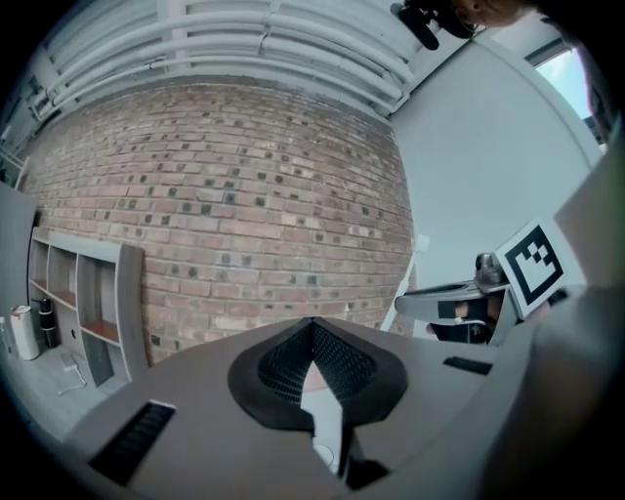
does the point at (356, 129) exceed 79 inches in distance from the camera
No.

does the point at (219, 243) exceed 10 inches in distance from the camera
Yes.

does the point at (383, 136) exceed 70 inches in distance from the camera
No.

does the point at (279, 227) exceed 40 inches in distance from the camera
No.

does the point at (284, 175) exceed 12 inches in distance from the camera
Yes.

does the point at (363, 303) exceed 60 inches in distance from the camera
No.

